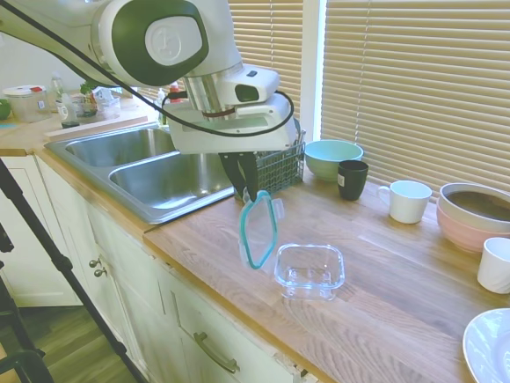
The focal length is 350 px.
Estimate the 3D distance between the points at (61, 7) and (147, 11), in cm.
13.0
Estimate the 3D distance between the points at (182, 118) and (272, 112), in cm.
14.7
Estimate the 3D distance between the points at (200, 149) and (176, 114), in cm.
6.2
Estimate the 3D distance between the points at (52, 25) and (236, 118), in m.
0.234
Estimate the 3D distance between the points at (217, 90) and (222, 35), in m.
0.065
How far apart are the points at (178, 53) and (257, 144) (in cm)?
17.1
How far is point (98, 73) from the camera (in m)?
0.412
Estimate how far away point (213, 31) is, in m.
0.418
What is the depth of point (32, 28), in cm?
37.5
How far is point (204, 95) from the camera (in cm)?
45.8
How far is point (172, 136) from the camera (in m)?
0.548
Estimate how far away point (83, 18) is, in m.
0.387
